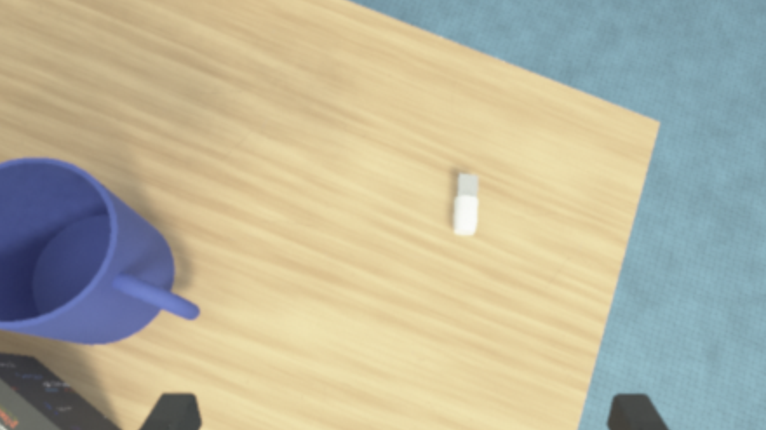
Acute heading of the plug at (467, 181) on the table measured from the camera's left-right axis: 84°
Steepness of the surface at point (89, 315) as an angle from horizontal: 90°
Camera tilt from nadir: 20°
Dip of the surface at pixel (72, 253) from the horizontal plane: 0°
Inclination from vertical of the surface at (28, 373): 0°
